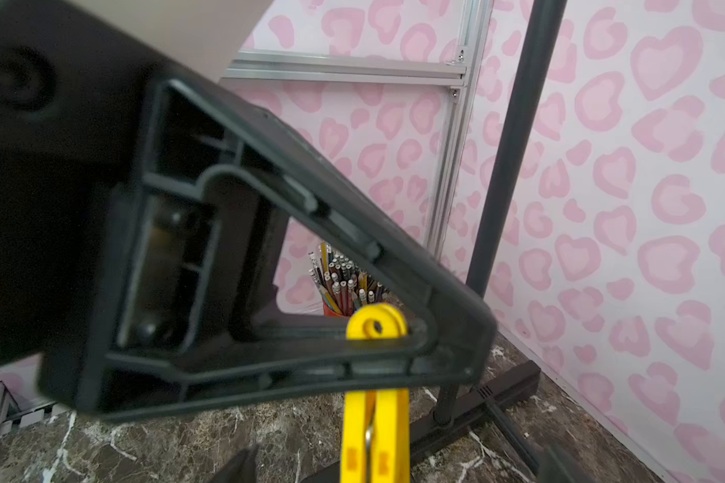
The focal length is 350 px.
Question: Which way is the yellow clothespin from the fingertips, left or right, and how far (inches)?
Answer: left: 0.2

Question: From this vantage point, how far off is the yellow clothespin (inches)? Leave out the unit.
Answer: 3.0

